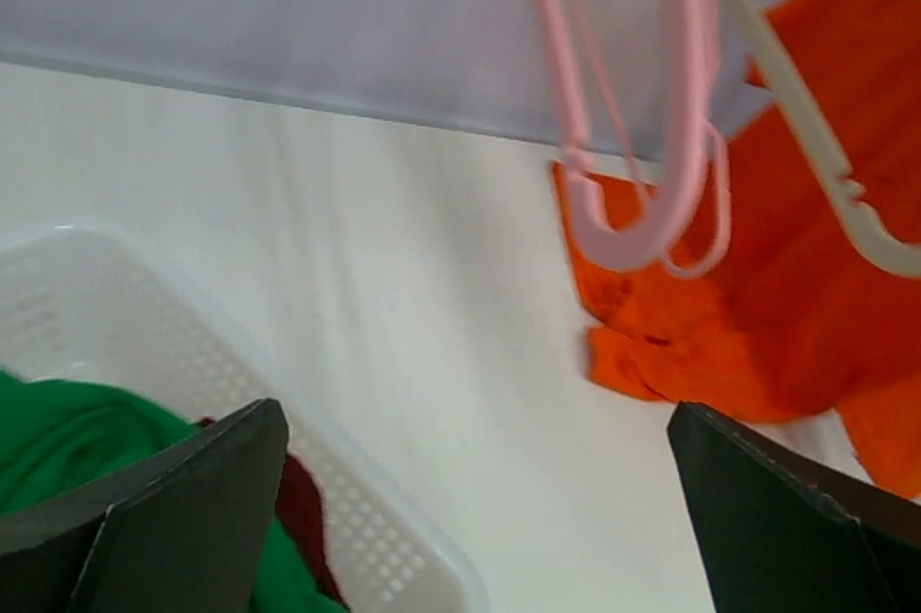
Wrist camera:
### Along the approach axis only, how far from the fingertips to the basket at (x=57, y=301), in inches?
About 7.7 inches, forward only.

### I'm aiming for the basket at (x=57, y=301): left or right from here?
Going by the photo, left.

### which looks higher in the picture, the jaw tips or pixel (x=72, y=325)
In the picture, pixel (x=72, y=325) appears higher than the jaw tips.

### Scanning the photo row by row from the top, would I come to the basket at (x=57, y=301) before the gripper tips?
Yes.

